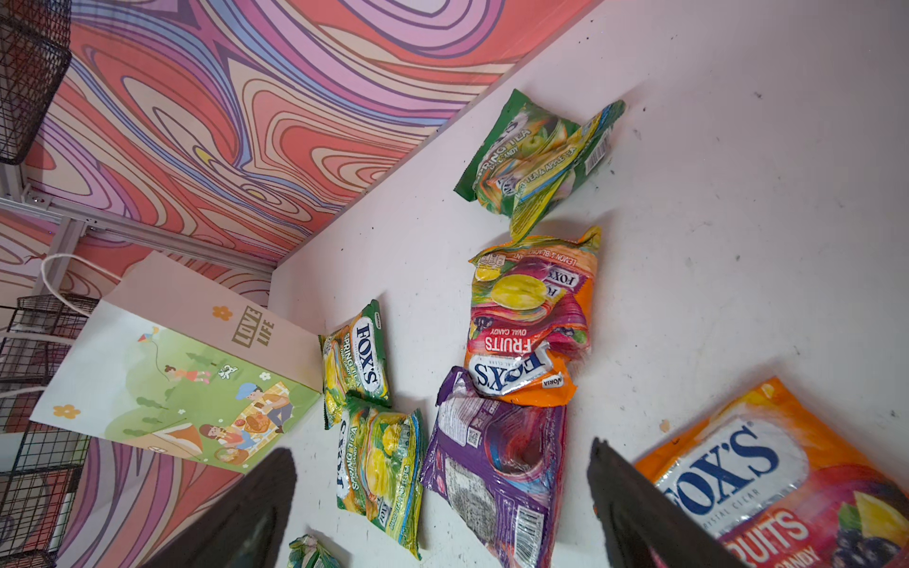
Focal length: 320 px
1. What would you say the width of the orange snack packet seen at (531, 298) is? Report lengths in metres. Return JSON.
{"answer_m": 0.104}
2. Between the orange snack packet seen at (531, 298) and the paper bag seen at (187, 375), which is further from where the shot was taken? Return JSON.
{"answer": "paper bag"}
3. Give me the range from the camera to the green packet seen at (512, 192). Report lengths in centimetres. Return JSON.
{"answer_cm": 27.7}
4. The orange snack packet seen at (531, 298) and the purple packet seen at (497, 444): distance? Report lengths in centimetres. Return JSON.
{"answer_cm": 11.4}
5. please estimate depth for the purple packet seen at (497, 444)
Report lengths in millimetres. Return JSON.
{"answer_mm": 246}
